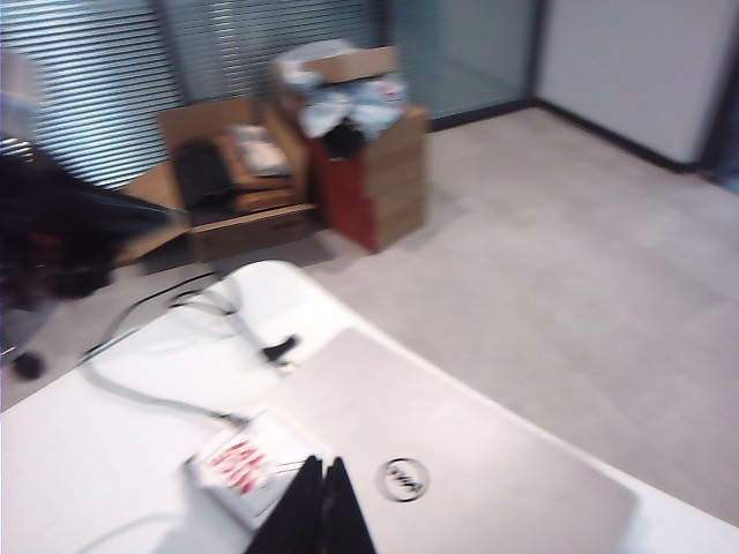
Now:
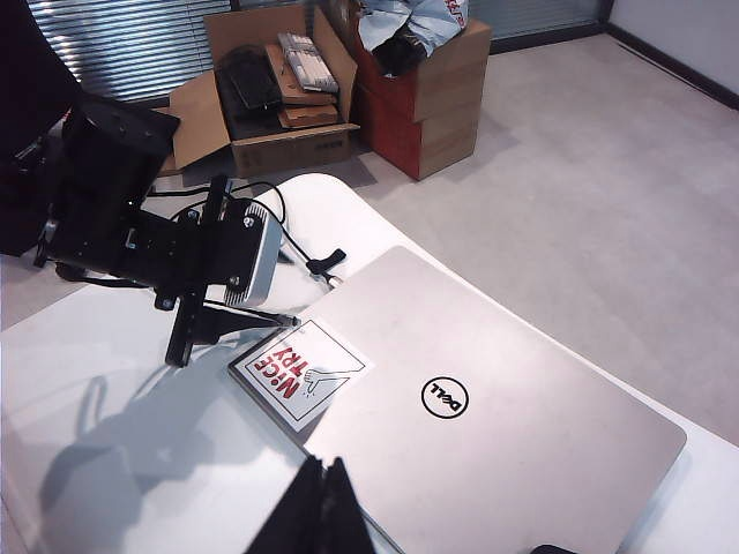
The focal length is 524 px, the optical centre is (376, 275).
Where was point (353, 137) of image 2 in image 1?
[310, 216]
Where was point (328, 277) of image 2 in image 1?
[285, 362]
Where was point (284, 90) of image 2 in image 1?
[238, 177]
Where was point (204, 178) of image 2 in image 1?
[165, 264]
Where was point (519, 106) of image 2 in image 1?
[465, 177]
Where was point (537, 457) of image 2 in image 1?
[498, 534]
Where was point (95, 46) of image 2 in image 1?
[52, 145]
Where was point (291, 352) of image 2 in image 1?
[247, 445]
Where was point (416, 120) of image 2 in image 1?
[367, 197]
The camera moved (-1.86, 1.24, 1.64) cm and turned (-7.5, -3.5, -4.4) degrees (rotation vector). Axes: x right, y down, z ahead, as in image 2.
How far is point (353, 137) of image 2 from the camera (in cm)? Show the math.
In image 1: (310, 216)
Lens distortion: small
With the camera's turn undone = (310, 216) rotated by (7.5, 3.5, 4.4) degrees = (349, 142)
Parallax in y = 142 − 137 = 5 px, too small to triangulate
Estimated depth ≈ 203.1 cm
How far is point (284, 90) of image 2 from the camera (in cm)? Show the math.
In image 1: (238, 177)
Lens distortion: small
With the camera's turn undone = (238, 177) rotated by (7.5, 3.5, 4.4) degrees = (278, 96)
Parallax in x = 278 − 284 = -6 px, too small to triangulate
Estimated depth ≈ 187.0 cm
